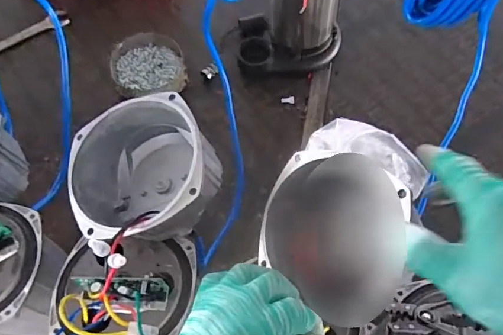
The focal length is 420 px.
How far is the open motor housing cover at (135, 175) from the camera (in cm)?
41.5
